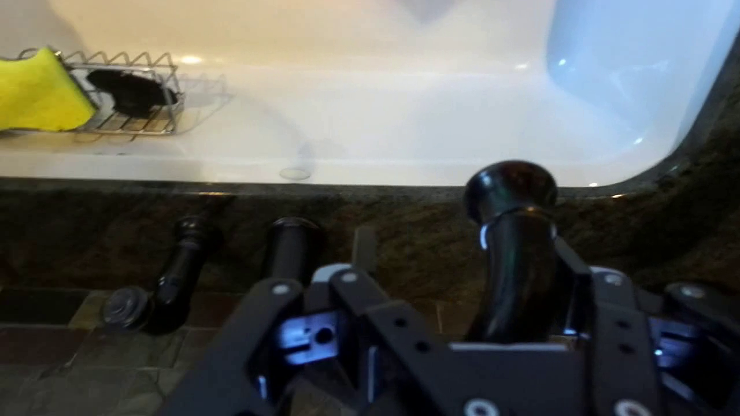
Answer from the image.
Operator: I'd like the distance from the camera to the yellow sponge seen at (x=43, y=92).
Robot: 15.7 inches
Operator: farther from camera: pixel (x=289, y=300) or pixel (x=200, y=301)?
Robot: pixel (x=200, y=301)
Operator: Distance of pixel (x=672, y=59) from the lens?
Robot: 15.1 inches
Operator: does pixel (x=403, y=174) sit further than 35 inches away from the lens
Robot: no
